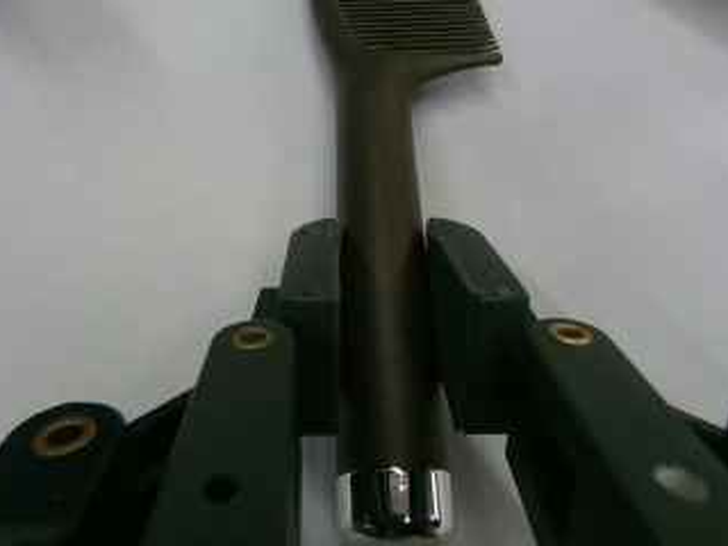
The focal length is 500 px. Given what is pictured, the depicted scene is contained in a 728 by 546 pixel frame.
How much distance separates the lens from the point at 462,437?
0.300ft

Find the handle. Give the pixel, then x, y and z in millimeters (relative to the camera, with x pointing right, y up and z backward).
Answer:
(385, 228), at (4, 8, -92)

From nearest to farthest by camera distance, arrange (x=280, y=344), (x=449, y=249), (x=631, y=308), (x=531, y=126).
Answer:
(x=280, y=344), (x=449, y=249), (x=631, y=308), (x=531, y=126)

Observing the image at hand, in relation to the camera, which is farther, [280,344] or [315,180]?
[315,180]

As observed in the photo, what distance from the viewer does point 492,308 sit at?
0.226 ft

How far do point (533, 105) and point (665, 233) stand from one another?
4.8 cm

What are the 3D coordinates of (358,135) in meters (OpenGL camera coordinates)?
(-0.001, 0.030, -0.107)

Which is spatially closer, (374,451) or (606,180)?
(374,451)

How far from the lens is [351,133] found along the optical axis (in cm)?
10.9

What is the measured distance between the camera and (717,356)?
4.08 inches

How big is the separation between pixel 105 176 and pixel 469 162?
0.095 m

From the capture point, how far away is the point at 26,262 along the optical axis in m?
0.116

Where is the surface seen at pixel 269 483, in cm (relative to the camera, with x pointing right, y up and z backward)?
(-0.8, -1.9, -4.4)

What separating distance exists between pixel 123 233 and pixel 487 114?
100 millimetres

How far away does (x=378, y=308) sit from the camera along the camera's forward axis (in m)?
0.081

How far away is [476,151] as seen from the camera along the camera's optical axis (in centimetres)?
13.0

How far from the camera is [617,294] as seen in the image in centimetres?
11.0

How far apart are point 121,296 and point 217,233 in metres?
0.026
